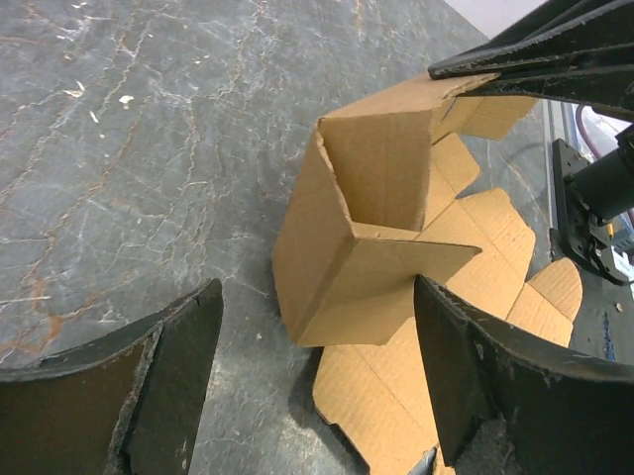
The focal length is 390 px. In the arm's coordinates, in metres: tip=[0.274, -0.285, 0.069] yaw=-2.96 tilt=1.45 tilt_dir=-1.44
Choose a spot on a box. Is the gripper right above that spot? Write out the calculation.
Box: at (386, 168)
Going straight down, the gripper lands at: (317, 289)
Gap right in the picture ~ 0.006 m
Gap up in the picture ~ 0.026 m
Picture right, in the arm's axes = (cos(yaw), sin(yaw)) = (cos(-2.96), sin(-2.96)) = (-0.984, -0.181)
Picture up, in the arm's axes = (-sin(yaw), cos(yaw)) = (0.181, -0.984)
Move = gap right * picture right + gap up * picture up = 0.006 * (-0.984, -0.181) + 0.026 * (0.181, -0.984) = (-0.001, -0.027) m
New position = tip + move = (0.274, -0.285) + (-0.001, -0.027) = (0.273, -0.312) m
Length of the move = sqrt((-0.001)**2 + (-0.027)**2) = 0.027 m
Lined up (within 0.02 m)? 0.027 >= 0.02, so no
